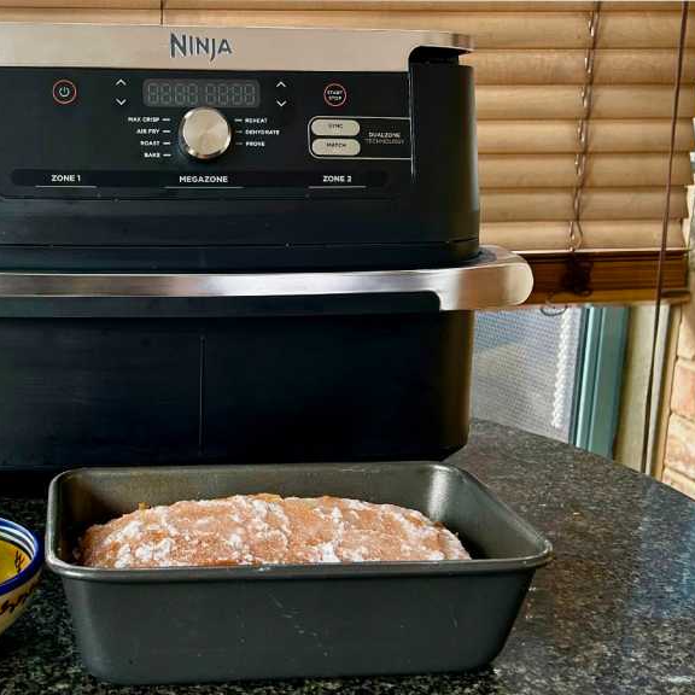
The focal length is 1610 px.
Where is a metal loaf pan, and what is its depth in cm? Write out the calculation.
Position in the image: (291, 595)
Edges: (62, 580), (547, 561)
Size in the image = √((547 − 62)² + (580 − 561)²) = 485 px
True size ≈ 25.3 cm
Depth = focal length × true size / size in the image = 1610 × 25.3 / 485 = 84.0 cm
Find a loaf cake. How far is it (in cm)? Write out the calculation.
Position in the image: (267, 536)
Edges: (81, 539), (448, 532)
Size in the image = √((448 − 81)² + (539 − 532)²) = 367 px
True size ≈ 20.5 cm
Depth = focal length × true size / size in the image = 1610 × 20.5 / 367 = 89.9 cm
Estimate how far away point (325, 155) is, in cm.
106.0
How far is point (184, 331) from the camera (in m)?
1.063
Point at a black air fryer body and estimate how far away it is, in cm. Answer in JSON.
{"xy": [180, 245], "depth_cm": 104.5}
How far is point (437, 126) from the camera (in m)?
1.070
